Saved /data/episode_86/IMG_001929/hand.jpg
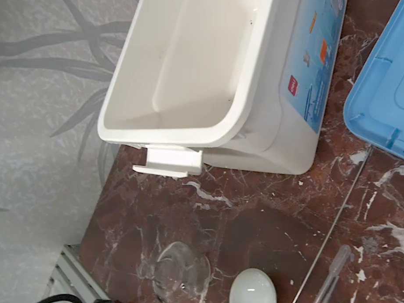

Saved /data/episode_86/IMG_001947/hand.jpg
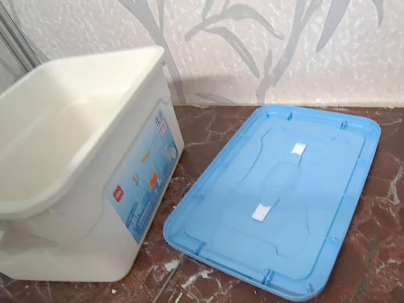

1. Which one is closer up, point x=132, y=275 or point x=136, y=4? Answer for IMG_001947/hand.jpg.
Point x=132, y=275.
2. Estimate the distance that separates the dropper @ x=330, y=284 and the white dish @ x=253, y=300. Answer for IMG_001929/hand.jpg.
Approximately 97 mm.
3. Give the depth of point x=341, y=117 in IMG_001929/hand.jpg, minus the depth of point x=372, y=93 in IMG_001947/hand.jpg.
-201 mm.
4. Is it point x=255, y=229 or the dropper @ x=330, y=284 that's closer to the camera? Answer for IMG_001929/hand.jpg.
The dropper @ x=330, y=284.
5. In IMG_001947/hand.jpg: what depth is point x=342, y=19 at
Approximately 509 mm.
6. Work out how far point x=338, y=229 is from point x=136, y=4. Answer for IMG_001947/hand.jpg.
Approximately 583 mm.
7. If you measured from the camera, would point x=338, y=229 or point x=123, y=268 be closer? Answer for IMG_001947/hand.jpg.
Point x=338, y=229.
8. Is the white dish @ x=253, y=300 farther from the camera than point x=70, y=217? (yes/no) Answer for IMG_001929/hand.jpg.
No.
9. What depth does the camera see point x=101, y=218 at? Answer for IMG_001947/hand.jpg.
Approximately 370 mm.
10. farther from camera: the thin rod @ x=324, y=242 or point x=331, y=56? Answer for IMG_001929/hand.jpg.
Point x=331, y=56.
